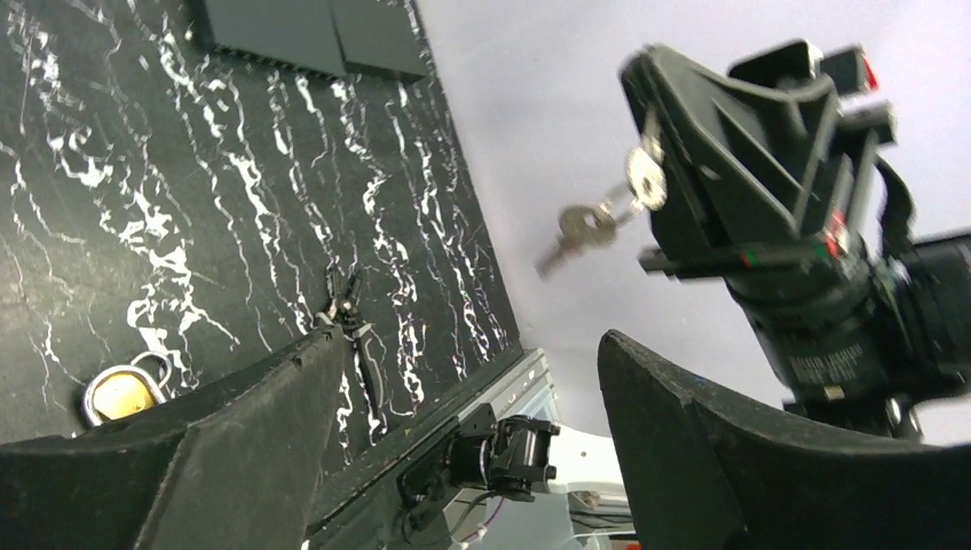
1. Estimate how much forward motion is left before the fingertips draw even with the small brass padlock. Answer in mm. Answer in a sentence.
Only counting the approach direction, the small brass padlock is forward of the fingertip plane by 80 millimeters.
2. How far left/right must the TCP travel to sit in line with the small brass padlock? Answer in mm. Answer in a sentence.
The off-center distance of the small brass padlock from the gripper centerline is 251 millimeters to the left.
